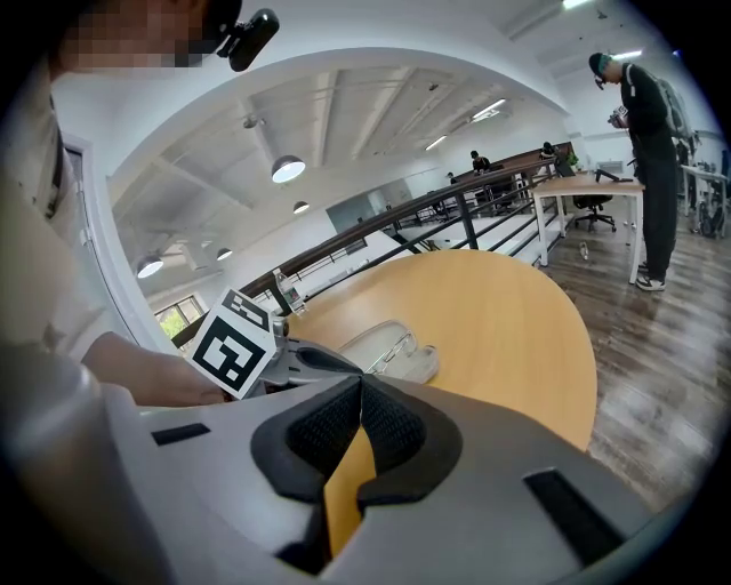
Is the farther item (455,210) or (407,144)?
(407,144)

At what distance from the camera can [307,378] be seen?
0.162 metres

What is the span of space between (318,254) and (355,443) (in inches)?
32.69

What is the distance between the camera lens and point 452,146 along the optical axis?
5.260 meters

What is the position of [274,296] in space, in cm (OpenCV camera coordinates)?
(-48.7, 3.9, 87.1)

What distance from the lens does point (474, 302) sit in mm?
336

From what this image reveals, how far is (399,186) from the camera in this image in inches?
237.98

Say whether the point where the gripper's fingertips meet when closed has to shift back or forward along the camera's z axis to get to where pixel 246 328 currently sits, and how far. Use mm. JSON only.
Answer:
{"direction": "forward", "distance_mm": 21}

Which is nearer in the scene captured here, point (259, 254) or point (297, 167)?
point (297, 167)

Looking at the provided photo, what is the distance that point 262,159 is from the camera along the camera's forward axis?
320.3 cm

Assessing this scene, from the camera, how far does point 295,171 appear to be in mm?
2130

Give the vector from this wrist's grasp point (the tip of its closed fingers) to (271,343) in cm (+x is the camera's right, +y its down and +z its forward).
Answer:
(-7.5, -0.6, 3.0)

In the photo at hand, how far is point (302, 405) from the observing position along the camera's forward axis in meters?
0.066

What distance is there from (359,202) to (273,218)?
3058mm

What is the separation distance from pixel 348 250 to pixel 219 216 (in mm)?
4435

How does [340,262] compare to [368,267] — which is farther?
[340,262]

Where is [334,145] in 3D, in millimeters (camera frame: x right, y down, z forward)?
(-928, -4326, 4285)

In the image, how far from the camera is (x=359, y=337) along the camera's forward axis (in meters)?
0.319

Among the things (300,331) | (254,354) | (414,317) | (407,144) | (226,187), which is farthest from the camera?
(407,144)

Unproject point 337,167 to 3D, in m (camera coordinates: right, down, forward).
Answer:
(-0.952, -4.239, 5.248)

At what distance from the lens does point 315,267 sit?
5.996 metres

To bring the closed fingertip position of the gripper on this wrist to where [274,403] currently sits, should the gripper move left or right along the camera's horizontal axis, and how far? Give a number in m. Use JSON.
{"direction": "left", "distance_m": 0.033}

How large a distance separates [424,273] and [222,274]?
7154 millimetres

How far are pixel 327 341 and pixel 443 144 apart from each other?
8481 millimetres

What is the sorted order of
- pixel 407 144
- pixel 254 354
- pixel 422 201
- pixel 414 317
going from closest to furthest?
pixel 254 354 < pixel 414 317 < pixel 422 201 < pixel 407 144

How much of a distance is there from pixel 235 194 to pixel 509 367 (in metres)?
5.888

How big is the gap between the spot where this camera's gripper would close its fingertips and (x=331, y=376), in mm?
93
